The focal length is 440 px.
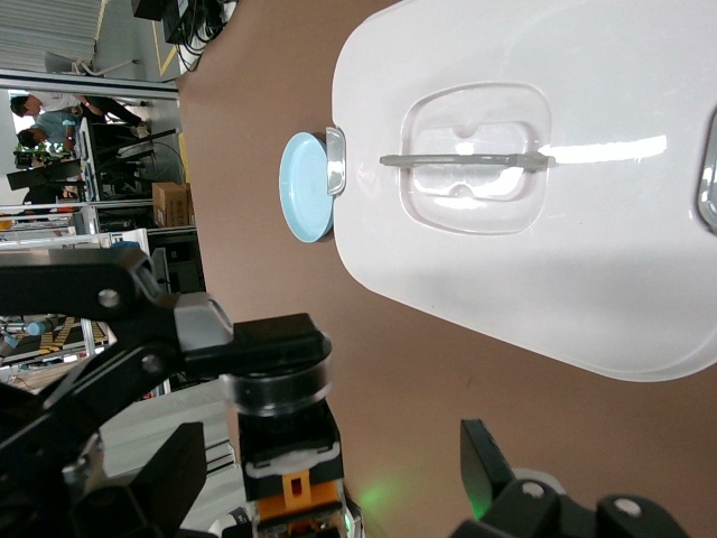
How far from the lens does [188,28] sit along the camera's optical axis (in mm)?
1075

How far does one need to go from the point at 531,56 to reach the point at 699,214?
0.412 ft

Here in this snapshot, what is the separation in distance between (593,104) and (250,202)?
86.4cm

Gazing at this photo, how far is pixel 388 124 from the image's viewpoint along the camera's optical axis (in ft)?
1.164

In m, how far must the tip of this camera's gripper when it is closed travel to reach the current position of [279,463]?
0.024

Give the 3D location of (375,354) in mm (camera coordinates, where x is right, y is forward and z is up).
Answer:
(23, 681, -132)

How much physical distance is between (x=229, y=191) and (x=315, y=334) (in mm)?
1013

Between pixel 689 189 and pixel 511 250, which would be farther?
pixel 511 250

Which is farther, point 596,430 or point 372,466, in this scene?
point 372,466

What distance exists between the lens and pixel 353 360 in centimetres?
73.6

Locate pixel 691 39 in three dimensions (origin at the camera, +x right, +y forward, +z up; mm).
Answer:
(147, 191, 102)

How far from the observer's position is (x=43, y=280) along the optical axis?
14.4cm

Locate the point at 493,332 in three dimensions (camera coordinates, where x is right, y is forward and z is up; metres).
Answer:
(0.093, 0.304, -0.043)

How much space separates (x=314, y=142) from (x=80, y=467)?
2.128 ft

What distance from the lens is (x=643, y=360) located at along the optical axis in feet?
0.743

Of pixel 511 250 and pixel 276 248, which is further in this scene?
pixel 276 248

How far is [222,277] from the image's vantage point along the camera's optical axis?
1239 mm

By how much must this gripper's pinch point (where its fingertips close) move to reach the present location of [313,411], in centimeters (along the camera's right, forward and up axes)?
(-0.8, 0.7, 0.4)

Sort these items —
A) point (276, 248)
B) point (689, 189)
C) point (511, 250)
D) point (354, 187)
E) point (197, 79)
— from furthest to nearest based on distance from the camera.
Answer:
point (197, 79) → point (276, 248) → point (354, 187) → point (511, 250) → point (689, 189)

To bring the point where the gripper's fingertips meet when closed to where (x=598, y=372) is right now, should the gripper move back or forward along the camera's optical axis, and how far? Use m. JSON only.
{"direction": "forward", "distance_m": 0.085}

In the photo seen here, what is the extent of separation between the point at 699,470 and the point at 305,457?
0.355m

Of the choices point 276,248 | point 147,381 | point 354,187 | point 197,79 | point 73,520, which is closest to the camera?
point 73,520

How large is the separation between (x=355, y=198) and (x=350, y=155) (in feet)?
0.132

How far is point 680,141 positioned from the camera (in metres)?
0.199

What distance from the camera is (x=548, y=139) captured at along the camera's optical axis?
0.822 feet

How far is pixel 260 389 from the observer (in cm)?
15.8

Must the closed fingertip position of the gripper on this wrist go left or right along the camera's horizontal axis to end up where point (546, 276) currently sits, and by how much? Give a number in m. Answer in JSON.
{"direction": "right", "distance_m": 0.124}
